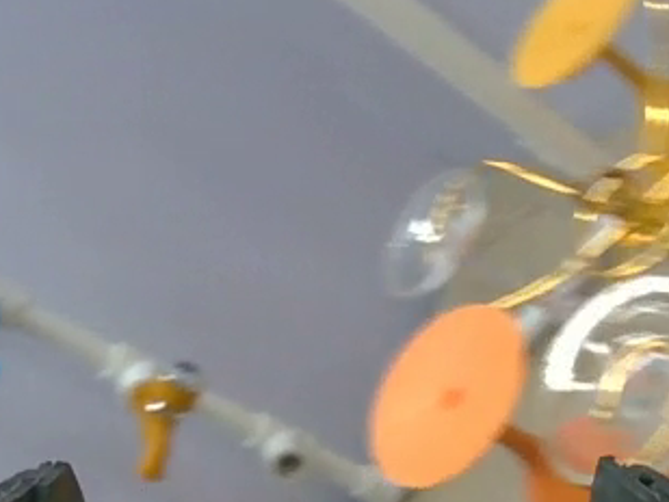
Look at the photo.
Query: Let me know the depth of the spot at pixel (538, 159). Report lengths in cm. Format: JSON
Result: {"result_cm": 104}
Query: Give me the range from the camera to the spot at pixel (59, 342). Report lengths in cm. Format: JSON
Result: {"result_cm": 77}
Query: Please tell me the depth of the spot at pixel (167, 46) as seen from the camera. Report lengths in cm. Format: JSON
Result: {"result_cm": 97}
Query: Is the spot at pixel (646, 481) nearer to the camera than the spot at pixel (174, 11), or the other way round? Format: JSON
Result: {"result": "spot at pixel (646, 481)"}
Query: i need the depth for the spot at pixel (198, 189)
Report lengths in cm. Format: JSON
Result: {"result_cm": 96}
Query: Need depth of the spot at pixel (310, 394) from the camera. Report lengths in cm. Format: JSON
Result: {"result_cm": 99}
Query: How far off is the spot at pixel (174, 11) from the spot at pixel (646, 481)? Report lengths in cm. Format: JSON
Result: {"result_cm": 92}
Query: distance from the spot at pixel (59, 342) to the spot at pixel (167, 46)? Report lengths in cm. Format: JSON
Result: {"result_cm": 35}
